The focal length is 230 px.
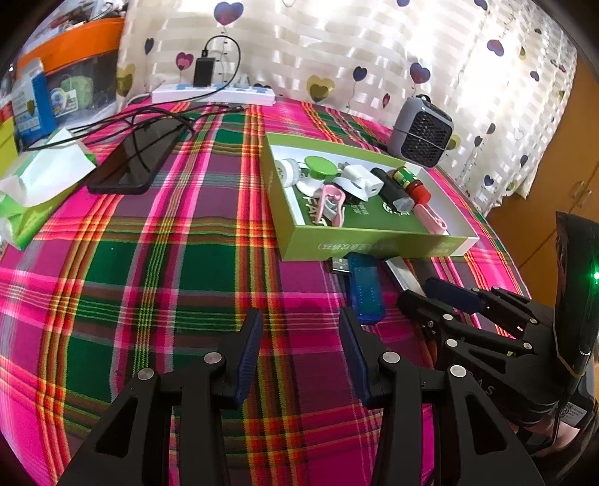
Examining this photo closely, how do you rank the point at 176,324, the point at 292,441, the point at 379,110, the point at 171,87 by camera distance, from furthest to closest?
1. the point at 379,110
2. the point at 171,87
3. the point at 176,324
4. the point at 292,441

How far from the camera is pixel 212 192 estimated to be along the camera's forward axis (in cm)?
18.6

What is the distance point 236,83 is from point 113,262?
0.442 meters

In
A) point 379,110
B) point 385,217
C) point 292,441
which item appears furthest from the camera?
point 379,110

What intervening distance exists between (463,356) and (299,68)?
1.929 feet

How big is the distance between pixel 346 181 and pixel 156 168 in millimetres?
186

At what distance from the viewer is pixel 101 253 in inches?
4.78

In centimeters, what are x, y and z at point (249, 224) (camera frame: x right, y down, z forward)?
(-3.9, -2.3, 17.6)

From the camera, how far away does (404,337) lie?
14.9 cm

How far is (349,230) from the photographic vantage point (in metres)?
0.148

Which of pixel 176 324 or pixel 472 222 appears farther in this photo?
pixel 472 222

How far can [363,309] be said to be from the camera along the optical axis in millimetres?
140

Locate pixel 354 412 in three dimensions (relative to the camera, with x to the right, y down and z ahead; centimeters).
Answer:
(3.2, 9.2, 10.8)

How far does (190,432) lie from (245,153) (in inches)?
10.26

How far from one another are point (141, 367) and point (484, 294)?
0.790 feet

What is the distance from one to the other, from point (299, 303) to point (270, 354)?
3.9 centimetres

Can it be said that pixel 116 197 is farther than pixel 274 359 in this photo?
Yes

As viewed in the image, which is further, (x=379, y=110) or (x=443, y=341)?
(x=379, y=110)

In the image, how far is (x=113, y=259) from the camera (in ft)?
0.403

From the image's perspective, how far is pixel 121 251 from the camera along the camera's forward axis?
0.128 meters

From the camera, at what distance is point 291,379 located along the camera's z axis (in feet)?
0.372

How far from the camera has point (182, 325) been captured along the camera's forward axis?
115 mm

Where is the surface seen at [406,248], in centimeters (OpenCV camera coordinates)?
(9.3, -0.4, 18.5)
